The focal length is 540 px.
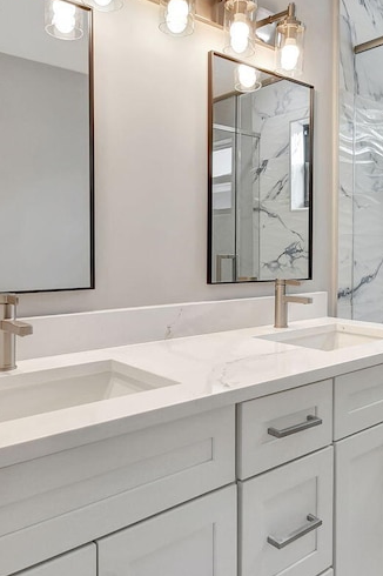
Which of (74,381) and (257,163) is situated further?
(257,163)

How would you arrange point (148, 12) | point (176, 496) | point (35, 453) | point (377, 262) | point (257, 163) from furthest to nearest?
point (377, 262) > point (257, 163) > point (148, 12) > point (176, 496) > point (35, 453)

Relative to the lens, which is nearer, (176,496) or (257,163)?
(176,496)

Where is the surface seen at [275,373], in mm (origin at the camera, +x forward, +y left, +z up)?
(1166, -186, -182)

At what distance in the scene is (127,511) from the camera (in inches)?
36.7

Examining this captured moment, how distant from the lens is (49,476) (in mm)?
851

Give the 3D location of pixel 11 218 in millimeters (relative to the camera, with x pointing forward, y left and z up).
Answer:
(1334, 422, 171)

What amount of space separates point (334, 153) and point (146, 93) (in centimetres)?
88

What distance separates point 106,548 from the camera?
2.98 feet

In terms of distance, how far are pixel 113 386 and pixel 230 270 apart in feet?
1.98

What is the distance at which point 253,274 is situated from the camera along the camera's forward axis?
6.02 ft

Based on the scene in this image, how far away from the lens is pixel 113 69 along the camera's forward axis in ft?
4.85

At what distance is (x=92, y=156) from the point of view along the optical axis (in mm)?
1438

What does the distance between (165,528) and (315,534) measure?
447 millimetres

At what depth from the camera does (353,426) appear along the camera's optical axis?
1.32m

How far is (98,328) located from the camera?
4.80ft

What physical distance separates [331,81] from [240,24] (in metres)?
0.59

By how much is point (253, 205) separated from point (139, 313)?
0.56m

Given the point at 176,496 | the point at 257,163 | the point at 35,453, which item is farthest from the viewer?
the point at 257,163

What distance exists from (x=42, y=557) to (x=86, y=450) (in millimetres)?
156

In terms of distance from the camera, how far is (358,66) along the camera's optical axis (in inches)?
83.8

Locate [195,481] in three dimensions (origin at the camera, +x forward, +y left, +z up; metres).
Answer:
(1.01, -0.01, -0.35)
